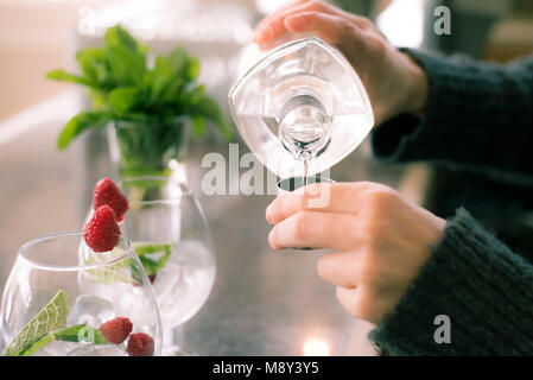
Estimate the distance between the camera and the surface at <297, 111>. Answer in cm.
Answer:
About 49.5 centimetres.
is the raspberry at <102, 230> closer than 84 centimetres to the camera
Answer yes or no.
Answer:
Yes.
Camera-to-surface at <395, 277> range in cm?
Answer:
About 51.8 centimetres.
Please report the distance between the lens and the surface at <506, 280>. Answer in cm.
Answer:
About 53.4 centimetres.
